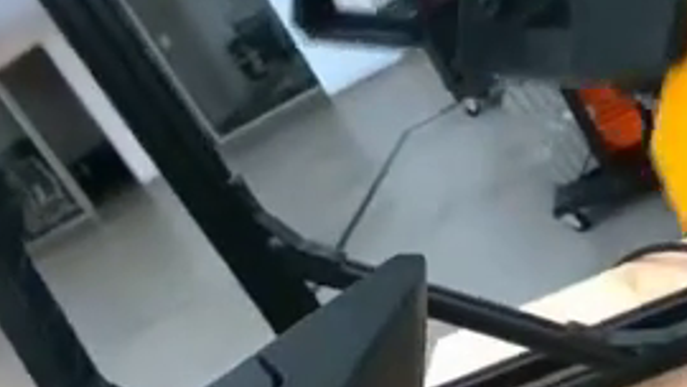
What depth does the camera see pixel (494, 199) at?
340.2 cm
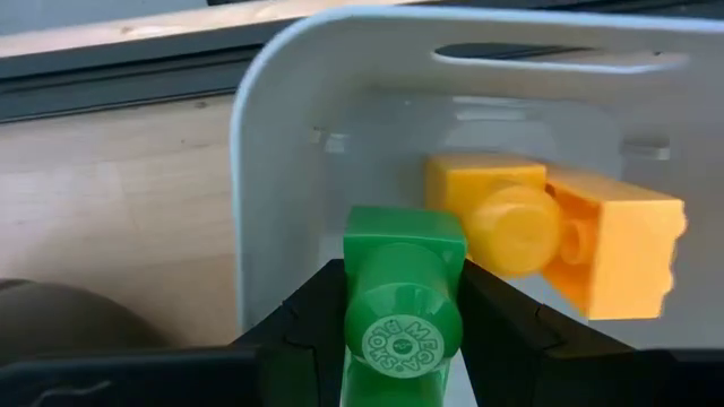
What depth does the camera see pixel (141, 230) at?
15.6 cm
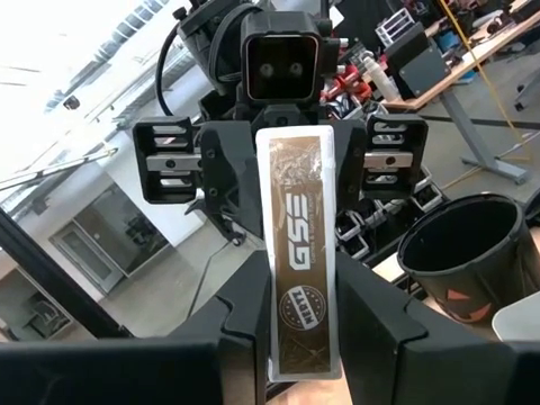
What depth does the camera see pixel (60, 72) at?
357.1 cm
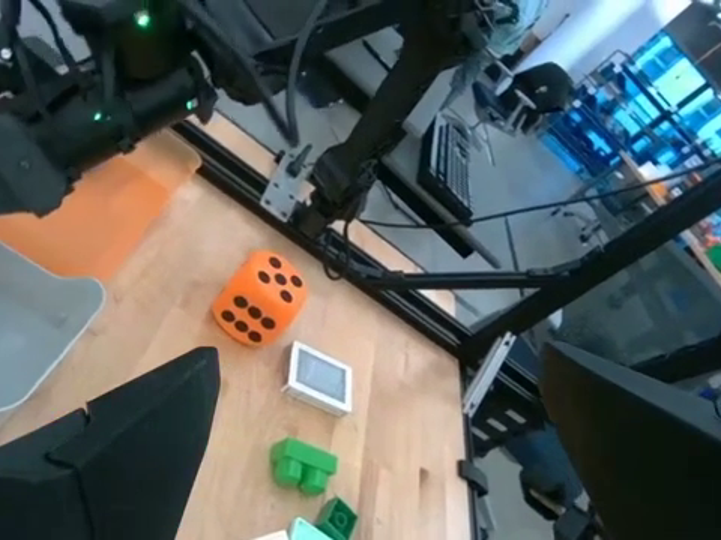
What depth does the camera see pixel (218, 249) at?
62.4 cm
